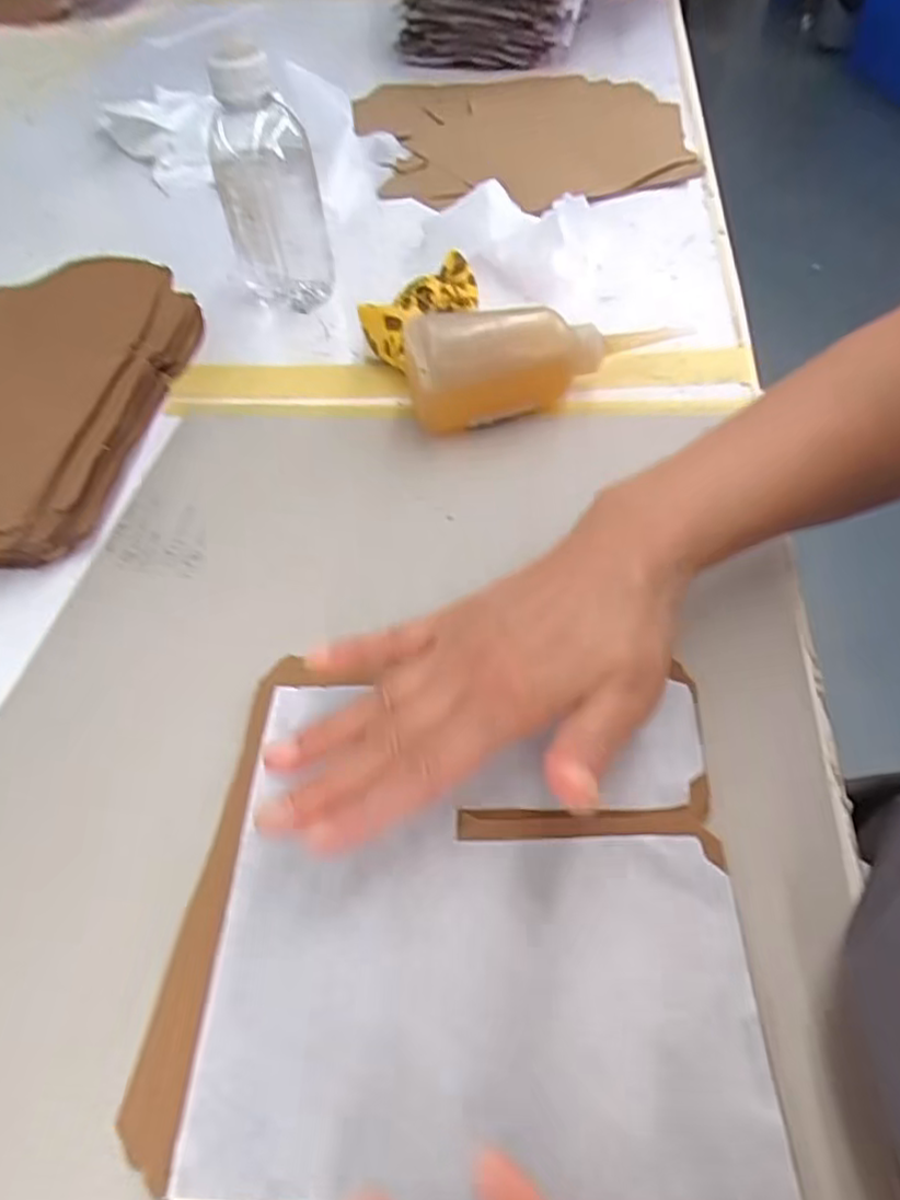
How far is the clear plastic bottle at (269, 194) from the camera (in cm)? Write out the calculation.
Opposite edges: (235, 40), (293, 310)
Actual size ~ 19.8 cm
Size in pixels = sqrt((293 - 235)**2 + (310 - 40)**2) = 276 px
Focal length ~ 730 px
Distance = focal length * actual size / size in pixels = 730 * 19.8 / 276 = 52.4 cm
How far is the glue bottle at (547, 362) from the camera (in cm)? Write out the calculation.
Opposite edges: (405, 353), (683, 334)
Actual size ~ 16.9 cm
Size in pixels = sqrt((683 - 405)**2 + (353 - 334)**2) = 279 px
Distance = focal length * actual size / size in pixels = 730 * 16.9 / 279 = 44.2 cm
